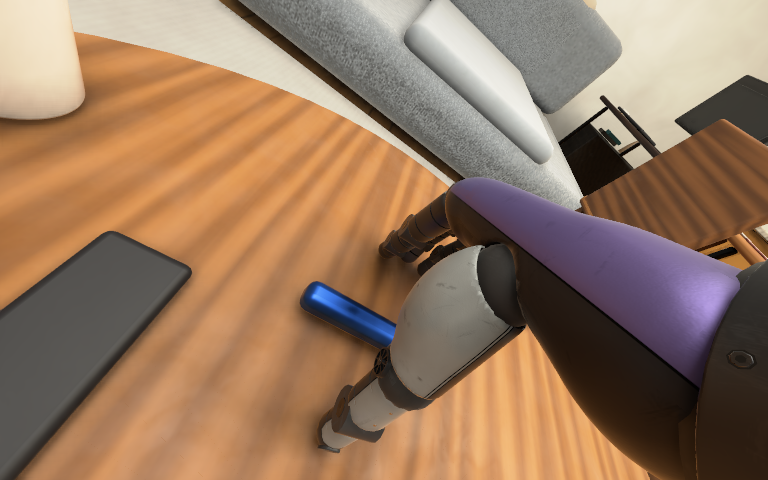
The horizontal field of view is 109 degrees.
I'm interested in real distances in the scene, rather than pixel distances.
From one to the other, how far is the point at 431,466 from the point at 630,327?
266 mm

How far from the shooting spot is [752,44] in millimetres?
2188

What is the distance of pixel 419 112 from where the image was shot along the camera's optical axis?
1.306 metres

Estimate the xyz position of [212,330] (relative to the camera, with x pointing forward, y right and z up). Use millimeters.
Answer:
(217, -135, -71)

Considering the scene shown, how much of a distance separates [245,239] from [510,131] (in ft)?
4.638

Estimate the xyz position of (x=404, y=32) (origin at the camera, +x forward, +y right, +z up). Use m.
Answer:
(1.261, 0.094, 0.952)

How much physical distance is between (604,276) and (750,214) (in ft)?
3.492

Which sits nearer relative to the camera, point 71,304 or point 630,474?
point 71,304

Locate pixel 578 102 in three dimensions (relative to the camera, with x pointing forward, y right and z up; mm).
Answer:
(2710, 1918, 1356)

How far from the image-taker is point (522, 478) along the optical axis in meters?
0.307

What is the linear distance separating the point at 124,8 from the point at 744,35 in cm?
398.3

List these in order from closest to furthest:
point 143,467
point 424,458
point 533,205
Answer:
1. point 533,205
2. point 143,467
3. point 424,458

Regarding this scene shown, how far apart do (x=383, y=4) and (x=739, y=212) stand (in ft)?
4.981

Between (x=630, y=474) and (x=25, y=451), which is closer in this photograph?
(x=25, y=451)

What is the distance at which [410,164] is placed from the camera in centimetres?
52.1

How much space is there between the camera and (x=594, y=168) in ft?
8.232

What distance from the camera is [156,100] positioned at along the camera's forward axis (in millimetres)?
291

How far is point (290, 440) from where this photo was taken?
20.9 centimetres

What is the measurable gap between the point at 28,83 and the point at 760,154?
139.5 cm

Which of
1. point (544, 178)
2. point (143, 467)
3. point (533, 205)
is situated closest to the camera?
point (533, 205)

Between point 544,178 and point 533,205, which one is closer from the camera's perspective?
point 533,205

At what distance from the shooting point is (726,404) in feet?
0.185

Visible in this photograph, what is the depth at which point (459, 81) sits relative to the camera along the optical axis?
1238 mm
